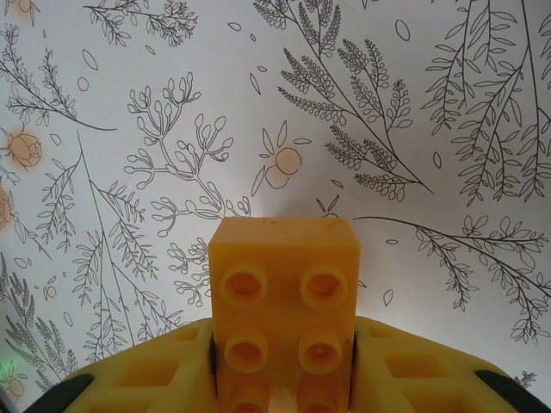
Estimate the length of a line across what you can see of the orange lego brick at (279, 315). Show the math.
Real size ≈ 3.2 cm
Edge pixels: (213, 315), (354, 315)
Apparent size = 354 − 213 = 141 px
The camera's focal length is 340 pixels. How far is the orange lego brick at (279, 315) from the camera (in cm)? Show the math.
Distance = focal length × real size / apparent size = 340 × 3.2 / 141 = 7.7 cm
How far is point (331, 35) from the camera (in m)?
0.12
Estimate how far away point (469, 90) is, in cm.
11.4
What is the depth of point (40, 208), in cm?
16.8
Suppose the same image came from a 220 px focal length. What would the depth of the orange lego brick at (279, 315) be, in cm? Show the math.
Distance = focal length × real size / apparent size = 220 × 3.2 / 141 = 5.0 cm
